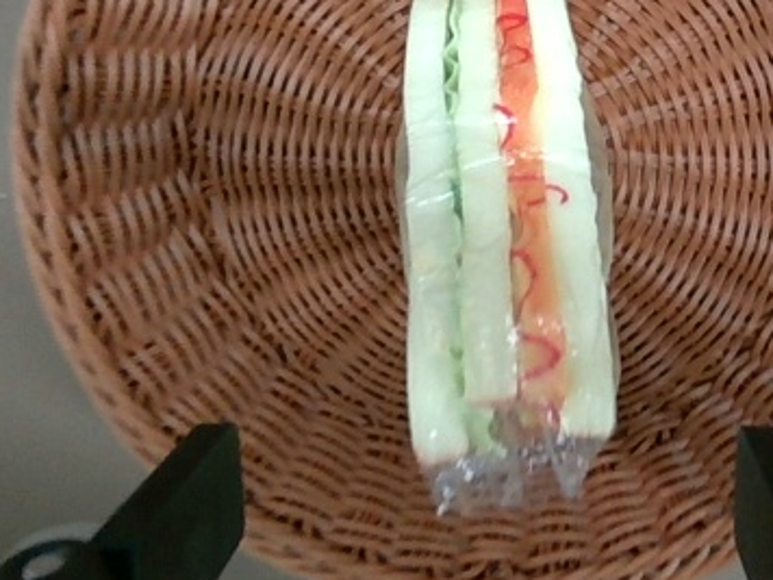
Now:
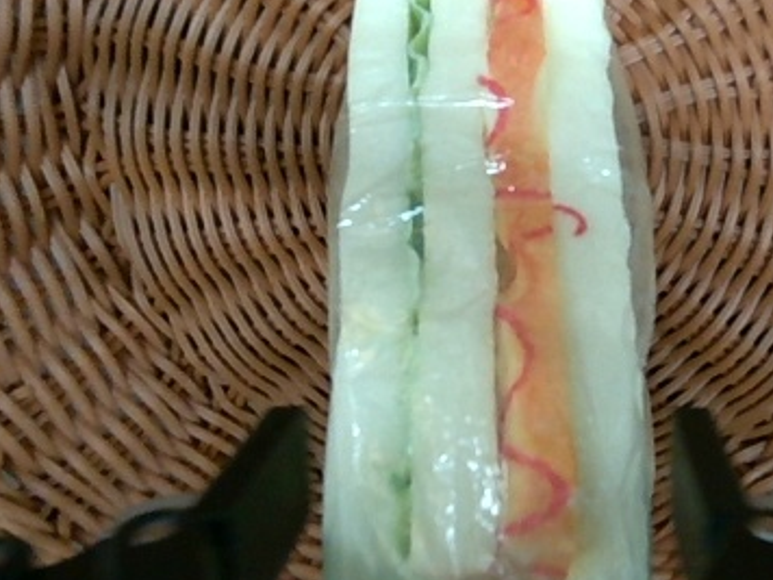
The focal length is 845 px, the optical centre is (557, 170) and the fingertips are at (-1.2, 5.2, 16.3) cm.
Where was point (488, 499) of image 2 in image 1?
[511, 356]
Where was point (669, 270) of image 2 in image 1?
[632, 248]
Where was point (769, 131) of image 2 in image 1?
[700, 142]
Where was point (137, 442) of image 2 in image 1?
[235, 390]
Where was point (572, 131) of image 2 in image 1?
[557, 138]
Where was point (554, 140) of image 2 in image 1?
[545, 143]
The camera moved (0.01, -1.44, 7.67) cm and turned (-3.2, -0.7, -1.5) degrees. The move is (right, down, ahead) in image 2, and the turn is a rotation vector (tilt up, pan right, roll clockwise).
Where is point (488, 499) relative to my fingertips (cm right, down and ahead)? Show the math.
In image 1: (511, 356)
Lens distortion: small
Corrected for the turn = (511, 356) rotated by (3.2, 0.7, 1.5) degrees = (518, 306)
Shift in y = 306 - 499 = -193 px
Pixels from centre = 306 - 170 = 136 px
Depth = (focal length · move down - pixels from centre · move ahead) / shift = (845 · (-1.44) - 136 · 7.67) / (-193) = (-1216.8 - 1043.12) / (-193) = -2259.92 / (-193) = 11.7 cm
Right of the camera = (x - centre x) · depth / focal length = (488 - 557) · 11.7 / 845 = -1.0 cm
Down from the camera = (y - centre y) · depth / focal length = (499 - 170) · 11.7 / 845 = 4.6 cm
Offset = (right, down, depth) - fingertips = (-1.0, 4.6, 11.7) - (-1.2, 5.2, 16.3) = (0.2, -0.6, -4.6) cm
Is that point where the fingertips would close? maybe
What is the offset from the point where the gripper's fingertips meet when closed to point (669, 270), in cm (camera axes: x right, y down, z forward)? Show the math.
In image 1: (632, 248)
Lens distortion: small
Corrected for the turn = (632, 248) rotated by (3.2, 0.7, 1.5) degrees = (641, 203)
Shift in y = 203 - 270 = -67 px
Pixels from centre = 203 - 170 = 33 px
Depth = (focal length · move down - pixels from centre · move ahead) / shift = (845 · (-1.44) - 33 · 7.67) / (-67) = (-1216.8 - 253.11) / (-67) = -1469.91 / (-67) = 21.9 cm
Right of the camera = (x - centre x) · depth / focal length = (669 - 557) · 21.9 / 845 = 2.9 cm
Down from the camera = (y - centre y) · depth / focal length = (270 - 170) · 21.9 / 845 = 2.6 cm
Offset = (right, down, depth) - fingertips = (2.9, 2.6, 21.9) - (-1.2, 5.2, 16.3) = (4.1, -2.6, 5.6) cm
Is that point where the fingertips would close? no
